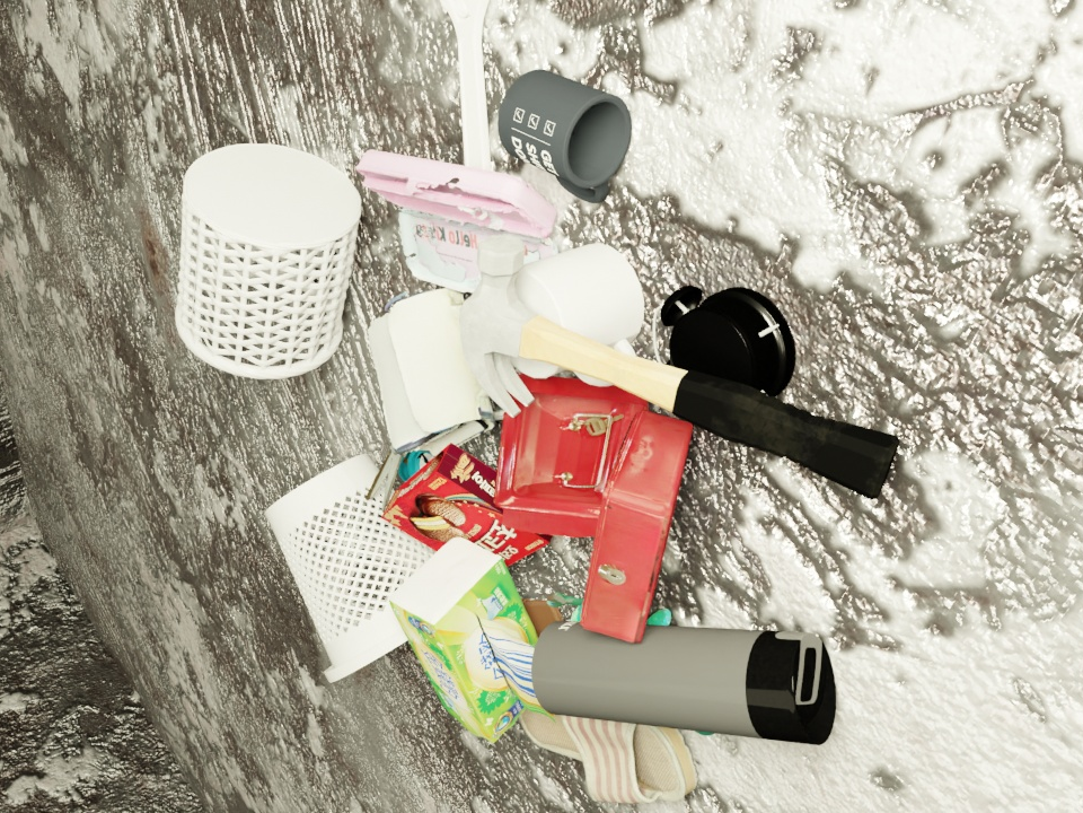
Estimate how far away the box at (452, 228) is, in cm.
94.0
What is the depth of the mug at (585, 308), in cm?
84.6
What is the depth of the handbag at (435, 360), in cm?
100.5
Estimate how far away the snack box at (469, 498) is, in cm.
106.6
